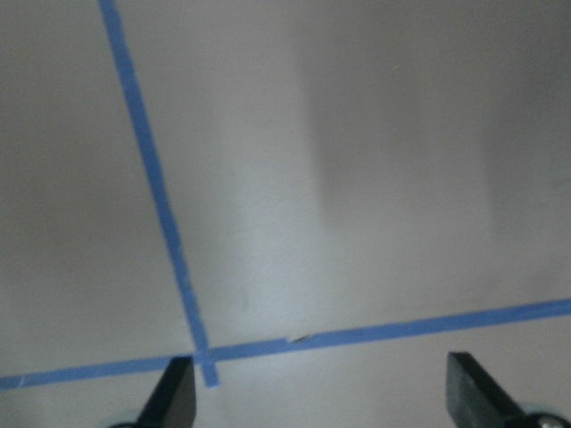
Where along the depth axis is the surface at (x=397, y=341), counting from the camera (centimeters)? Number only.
24.4

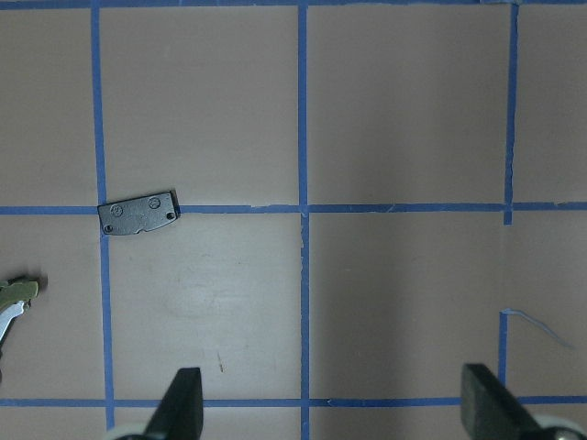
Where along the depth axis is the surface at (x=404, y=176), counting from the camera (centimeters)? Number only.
50.3

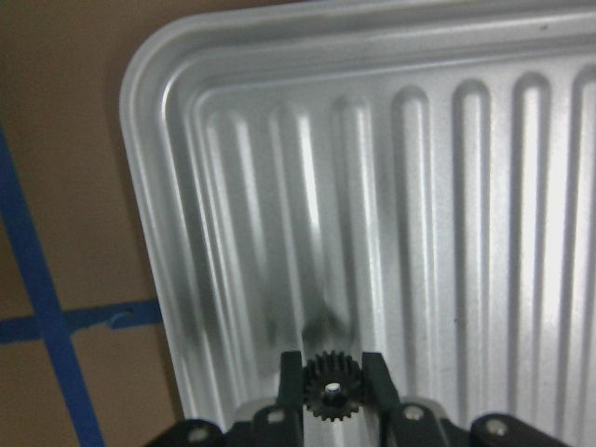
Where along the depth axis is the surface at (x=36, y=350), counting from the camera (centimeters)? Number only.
16.2

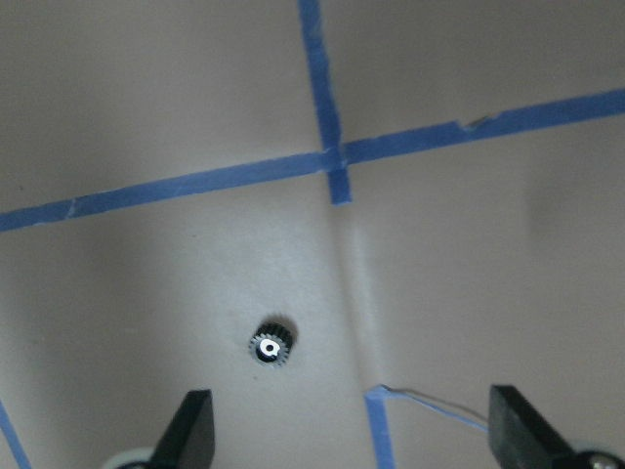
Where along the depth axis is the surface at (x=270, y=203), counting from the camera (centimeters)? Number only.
21.8

